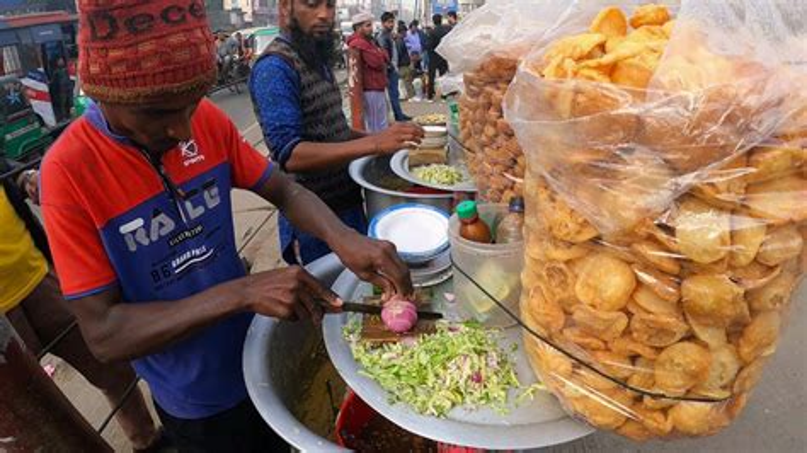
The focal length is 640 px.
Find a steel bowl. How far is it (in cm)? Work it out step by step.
Location: (390, 188)
Edges: (349, 171), (450, 208)
Apparent size = sqrt((450 - 349)^2 + (208 - 171)^2) = 108 px
True size: about 34.1 cm
Depth = focal length * true size / apparent size = 640 * 34.1 / 108 = 202.1 cm
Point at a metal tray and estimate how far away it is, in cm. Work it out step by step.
Location: (411, 177)
Edges: (390, 164), (475, 186)
Apparent size = sqrt((475 - 390)^2 + (186 - 164)^2) = 88 px
True size: about 28.4 cm
Depth = focal length * true size / apparent size = 640 * 28.4 / 88 = 206.5 cm
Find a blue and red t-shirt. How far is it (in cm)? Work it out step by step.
Location: (157, 239)
Edges: (92, 106), (218, 409)
Apparent size = sqrt((218 - 92)^2 + (409 - 106)^2) = 328 px
True size: about 58.9 cm
Depth = focal length * true size / apparent size = 640 * 58.9 / 328 = 114.9 cm
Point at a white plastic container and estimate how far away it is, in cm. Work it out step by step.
Location: (487, 271)
Edges: (477, 205), (494, 326)
Apparent size = sqrt((494 - 477)^2 + (326 - 205)^2) = 122 px
True size: about 21.9 cm
Depth = focal length * true size / apparent size = 640 * 21.9 / 122 = 114.9 cm
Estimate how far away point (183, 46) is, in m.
0.993
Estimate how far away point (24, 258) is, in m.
1.749
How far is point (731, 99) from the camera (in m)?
0.840
